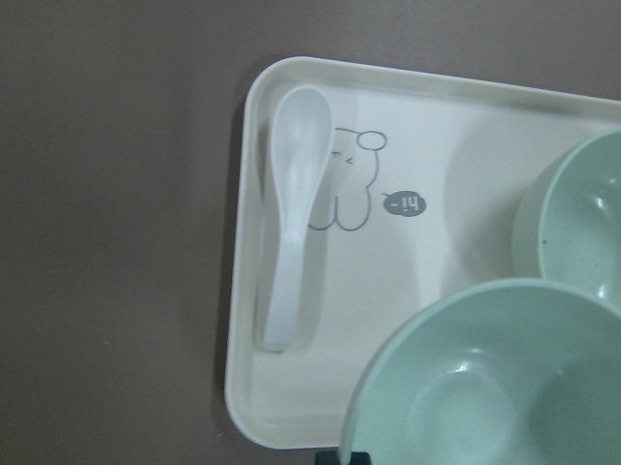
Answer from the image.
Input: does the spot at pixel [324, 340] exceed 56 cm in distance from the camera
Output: Nope
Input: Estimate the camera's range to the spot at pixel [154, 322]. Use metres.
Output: 0.249 m.
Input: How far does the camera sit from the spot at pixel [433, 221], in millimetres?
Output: Maybe 289 mm.
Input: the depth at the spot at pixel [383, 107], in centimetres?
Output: It's about 28.6 cm away.
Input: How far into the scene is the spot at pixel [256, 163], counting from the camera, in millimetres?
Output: Roughly 265 mm from the viewpoint.
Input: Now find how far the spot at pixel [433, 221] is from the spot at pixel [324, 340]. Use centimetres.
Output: My estimate is 10.2 cm.
